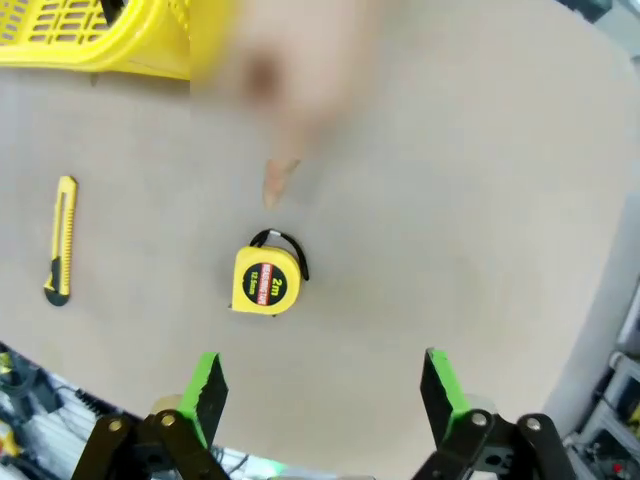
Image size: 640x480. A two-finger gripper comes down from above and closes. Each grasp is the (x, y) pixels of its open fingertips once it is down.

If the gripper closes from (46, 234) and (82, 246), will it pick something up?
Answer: Yes

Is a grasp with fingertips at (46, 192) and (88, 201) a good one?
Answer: No

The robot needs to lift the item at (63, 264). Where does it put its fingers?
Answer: [[49, 239], [78, 251]]

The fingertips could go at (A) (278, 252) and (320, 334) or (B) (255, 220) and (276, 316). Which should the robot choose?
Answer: B

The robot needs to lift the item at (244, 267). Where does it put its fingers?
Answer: [[230, 246], [311, 291]]

